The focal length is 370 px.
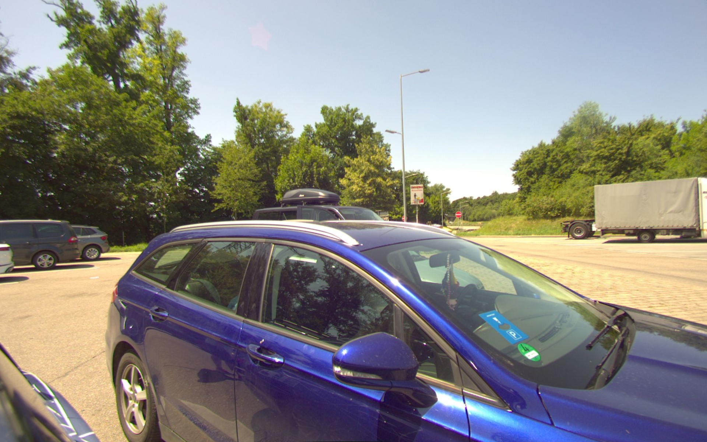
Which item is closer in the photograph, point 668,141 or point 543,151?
point 668,141

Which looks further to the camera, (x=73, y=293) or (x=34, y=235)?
(x=34, y=235)

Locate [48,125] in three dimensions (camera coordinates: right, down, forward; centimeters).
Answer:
(-2064, -629, 2527)

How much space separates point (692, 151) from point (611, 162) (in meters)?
6.52

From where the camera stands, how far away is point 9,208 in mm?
20707

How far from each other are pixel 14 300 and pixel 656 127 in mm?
54136

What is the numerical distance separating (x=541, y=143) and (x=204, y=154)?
4158cm

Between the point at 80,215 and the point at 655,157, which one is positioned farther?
the point at 655,157

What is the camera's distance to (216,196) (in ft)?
125

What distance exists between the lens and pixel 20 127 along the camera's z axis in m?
21.7

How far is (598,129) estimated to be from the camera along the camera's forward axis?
42.2 m

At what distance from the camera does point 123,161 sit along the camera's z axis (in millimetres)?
24928

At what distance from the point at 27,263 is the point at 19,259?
241mm

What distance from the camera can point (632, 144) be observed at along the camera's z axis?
34982mm

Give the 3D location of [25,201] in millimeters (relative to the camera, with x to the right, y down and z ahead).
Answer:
(-18711, -1035, 21286)

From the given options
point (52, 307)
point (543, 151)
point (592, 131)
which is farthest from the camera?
point (543, 151)

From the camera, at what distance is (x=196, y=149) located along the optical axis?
4048cm

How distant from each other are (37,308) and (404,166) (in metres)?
23.2

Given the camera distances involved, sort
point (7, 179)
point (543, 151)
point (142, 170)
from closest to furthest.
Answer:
point (7, 179) < point (142, 170) < point (543, 151)

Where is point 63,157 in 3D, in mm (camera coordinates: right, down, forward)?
(-20094, -4265, 25934)

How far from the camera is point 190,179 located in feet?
127

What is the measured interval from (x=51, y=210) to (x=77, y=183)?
226cm

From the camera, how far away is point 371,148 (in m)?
24.8
